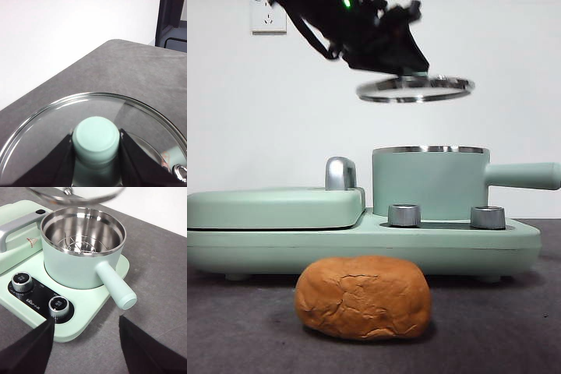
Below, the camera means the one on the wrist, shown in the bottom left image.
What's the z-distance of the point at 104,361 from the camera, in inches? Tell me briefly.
Around 11.9 in.
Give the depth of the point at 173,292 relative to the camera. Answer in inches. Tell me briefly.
About 17.3 in.
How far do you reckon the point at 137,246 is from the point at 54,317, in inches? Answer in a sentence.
I get 14.9 in.
